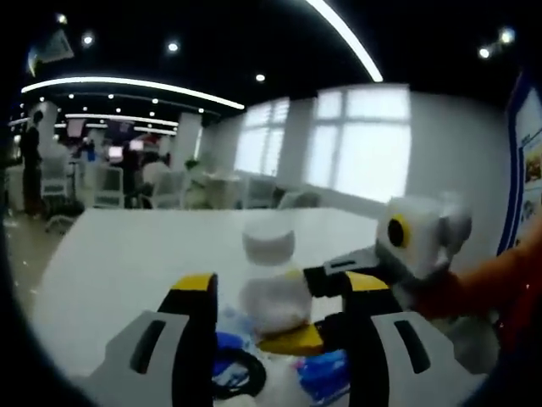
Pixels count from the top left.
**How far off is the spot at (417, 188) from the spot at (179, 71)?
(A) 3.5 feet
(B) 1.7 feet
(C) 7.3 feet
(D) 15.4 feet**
D

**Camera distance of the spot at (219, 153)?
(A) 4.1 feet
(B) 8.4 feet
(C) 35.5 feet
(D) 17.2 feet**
D

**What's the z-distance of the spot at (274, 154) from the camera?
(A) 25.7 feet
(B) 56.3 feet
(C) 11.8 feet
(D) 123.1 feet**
C

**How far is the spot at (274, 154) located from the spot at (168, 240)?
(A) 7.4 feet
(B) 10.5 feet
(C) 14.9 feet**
B

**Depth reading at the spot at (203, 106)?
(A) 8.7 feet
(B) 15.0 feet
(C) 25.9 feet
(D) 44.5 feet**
B

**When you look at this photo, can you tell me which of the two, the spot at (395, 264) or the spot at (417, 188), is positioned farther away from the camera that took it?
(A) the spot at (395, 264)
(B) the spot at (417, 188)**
B

